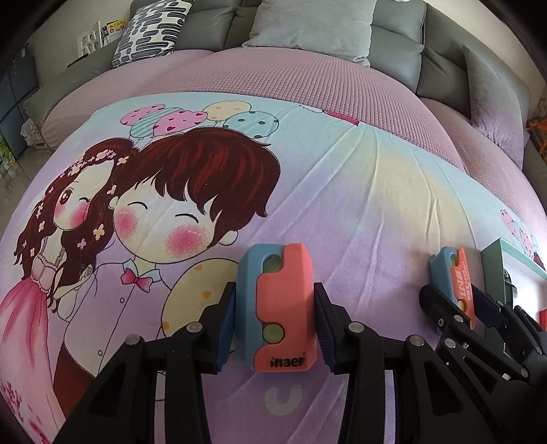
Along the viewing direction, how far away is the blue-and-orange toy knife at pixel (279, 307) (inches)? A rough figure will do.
4 in
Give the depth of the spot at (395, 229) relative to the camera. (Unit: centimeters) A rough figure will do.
15 cm
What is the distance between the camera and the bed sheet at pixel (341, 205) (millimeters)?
152 mm
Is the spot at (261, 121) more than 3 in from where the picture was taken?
Yes
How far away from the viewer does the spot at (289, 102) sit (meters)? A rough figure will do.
0.24 m
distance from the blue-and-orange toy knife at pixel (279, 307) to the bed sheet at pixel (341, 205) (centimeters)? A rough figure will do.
9 cm
